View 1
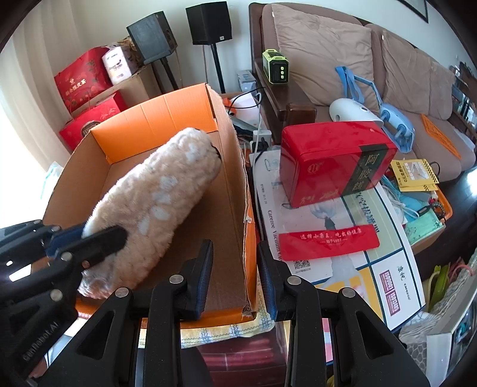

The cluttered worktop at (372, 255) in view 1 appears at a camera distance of 22.8 centimeters.
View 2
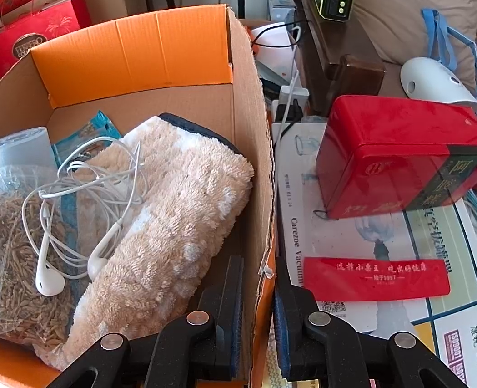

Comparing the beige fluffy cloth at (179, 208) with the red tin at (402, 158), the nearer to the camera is the beige fluffy cloth.
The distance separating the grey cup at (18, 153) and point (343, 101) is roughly 27.2 centimeters.
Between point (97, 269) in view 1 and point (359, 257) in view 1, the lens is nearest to point (97, 269) in view 1.
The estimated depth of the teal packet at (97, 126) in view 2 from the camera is 26.4 centimeters.
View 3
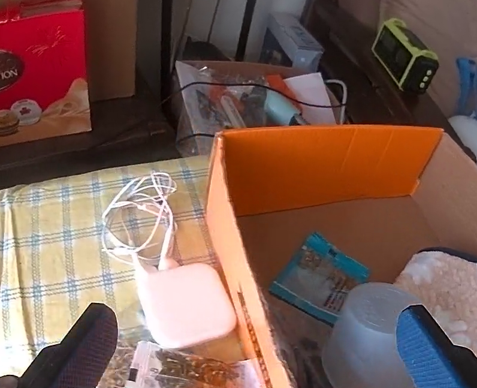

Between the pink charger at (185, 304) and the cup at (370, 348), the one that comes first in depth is the cup.
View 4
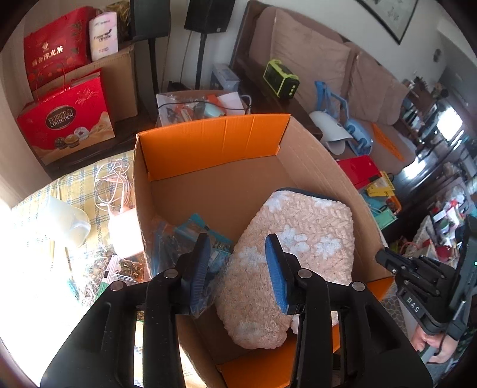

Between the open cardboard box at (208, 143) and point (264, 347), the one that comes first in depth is point (264, 347).
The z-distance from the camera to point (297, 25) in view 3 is 96.7 centimeters.
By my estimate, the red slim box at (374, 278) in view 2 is 25.5 centimeters from the camera.
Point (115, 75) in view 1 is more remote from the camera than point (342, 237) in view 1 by 25.5 centimeters.
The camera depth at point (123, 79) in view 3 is 67.8 centimeters.
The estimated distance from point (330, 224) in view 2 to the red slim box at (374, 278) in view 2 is 7.9 centimeters.
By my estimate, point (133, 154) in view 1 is 31.1 centimeters from the camera.
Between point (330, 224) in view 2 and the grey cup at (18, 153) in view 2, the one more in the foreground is the grey cup at (18, 153) in view 2.
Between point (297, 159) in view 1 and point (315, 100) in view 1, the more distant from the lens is point (315, 100) in view 1.
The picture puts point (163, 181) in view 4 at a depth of 26.7 centimeters.
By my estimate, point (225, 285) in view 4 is 18.0 centimeters from the camera.
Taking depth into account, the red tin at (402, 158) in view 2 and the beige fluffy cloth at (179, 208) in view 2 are 19.0 centimeters apart.
